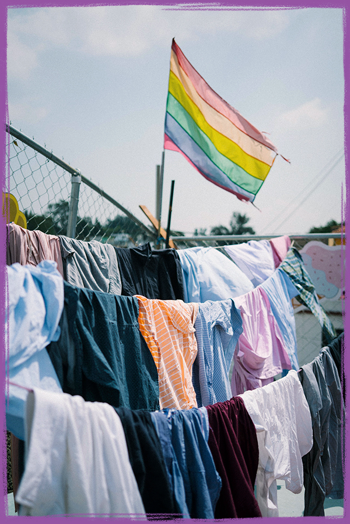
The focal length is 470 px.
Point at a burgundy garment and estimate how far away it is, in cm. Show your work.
Position in the image: (234, 458)
Edges: (228, 400), (240, 517)
Apparent size = √((240 − 228)² + (517 − 400)²) = 118 px
Real size ≈ 42.0 cm
Depth = focal length × real size ÷ apparent size = 470 × 42.0 ÷ 118 = 167.3 cm
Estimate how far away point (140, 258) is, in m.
2.267
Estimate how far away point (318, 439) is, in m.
2.217
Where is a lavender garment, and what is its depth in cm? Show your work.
Position in the image: (258, 344)
Edges: (253, 389), (259, 286)
Apparent size = √((259 − 253)² + (389 − 286)²) = 103 px
Real size ≈ 54.2 cm
Depth = focal length × real size ÷ apparent size = 470 × 54.2 ÷ 103 = 247.3 cm
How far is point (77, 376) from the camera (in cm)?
160.7
